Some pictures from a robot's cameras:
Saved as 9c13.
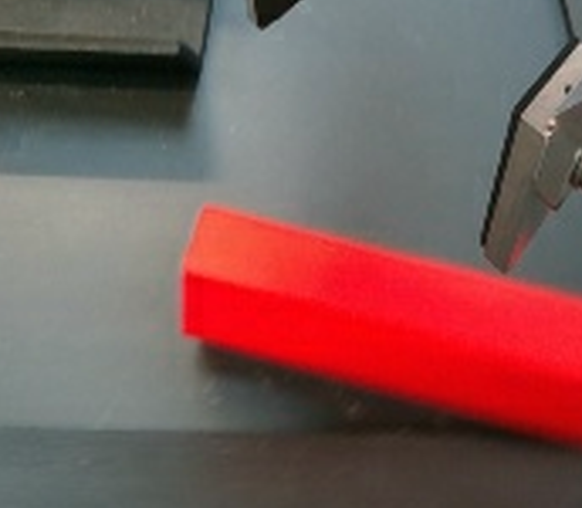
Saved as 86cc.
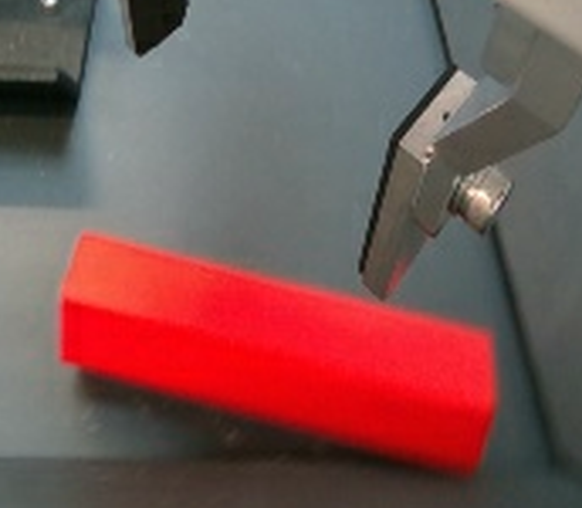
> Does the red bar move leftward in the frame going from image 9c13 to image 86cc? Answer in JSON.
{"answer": "yes"}
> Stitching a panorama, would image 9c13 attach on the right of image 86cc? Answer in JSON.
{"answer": "no"}
